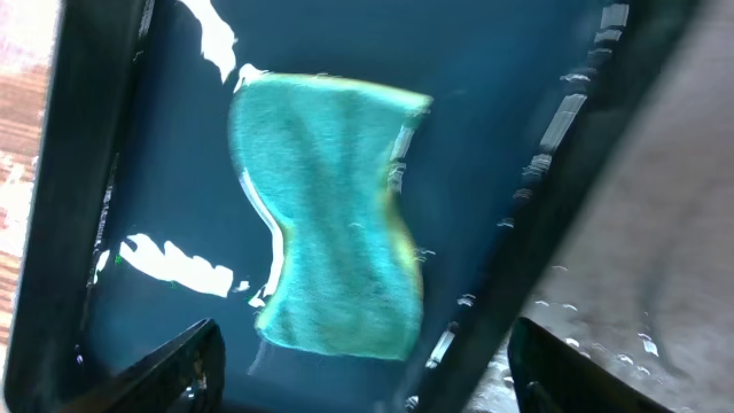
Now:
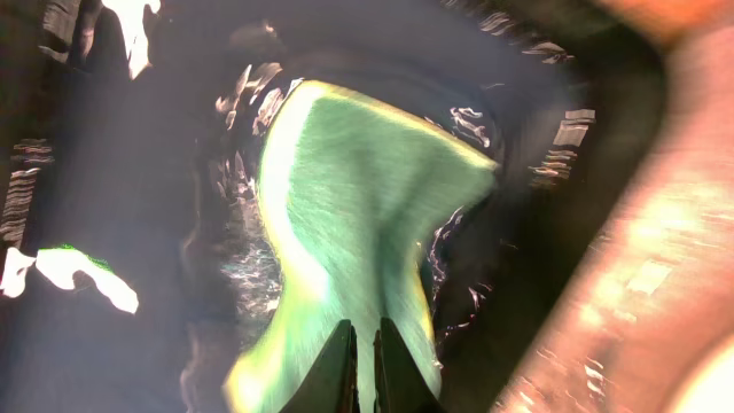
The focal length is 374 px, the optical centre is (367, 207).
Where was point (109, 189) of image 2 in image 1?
[187, 105]
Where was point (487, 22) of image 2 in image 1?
out of view
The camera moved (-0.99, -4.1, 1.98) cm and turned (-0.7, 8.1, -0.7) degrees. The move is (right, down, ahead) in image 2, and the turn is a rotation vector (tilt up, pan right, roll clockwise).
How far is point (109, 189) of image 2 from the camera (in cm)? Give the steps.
Same point in image 1: (187, 105)
Lens distortion: small
With the camera's turn undone = (187, 105) rotated by (0.7, -8.1, 0.7) degrees = (117, 89)
Parallax in y = 89 - 189 = -100 px
Pixels from centre = 89 - 207 = -118 px
Depth = (focal length × move down - pixels from centre × move ahead) / parallax = (374 × (-4.1) - (-118) × 1.98) / (-100) = (-1533.4 - (-233.64)) / (-100) = -1299.76 / (-100) = 13.0 cm
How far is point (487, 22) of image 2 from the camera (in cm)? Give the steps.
Same point in image 1: out of view, so can't triangulate
Depth ≈ 12.9 cm
